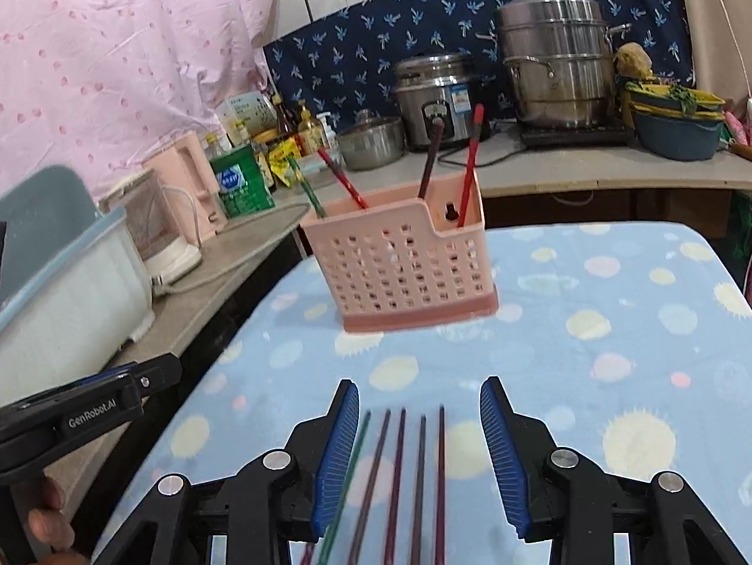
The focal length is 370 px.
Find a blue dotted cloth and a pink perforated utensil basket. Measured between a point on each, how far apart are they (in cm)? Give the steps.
Blue dotted cloth: at (622, 335), depth ≈ 32.1 cm
Pink perforated utensil basket: at (398, 263), depth ≈ 37.4 cm
Offset across the image ≈ 23.2 cm
Depth offset = 37.4 - 32.1 = 5.3 cm
Distance = √(offset across the image² + depth offset²) = √(23.2² + 5.3²) = 23.8 cm
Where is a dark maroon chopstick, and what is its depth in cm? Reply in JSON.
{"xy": [441, 429], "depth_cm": 29.6}
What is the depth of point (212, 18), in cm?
75.0
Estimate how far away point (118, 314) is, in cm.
38.6
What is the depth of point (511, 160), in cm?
74.5
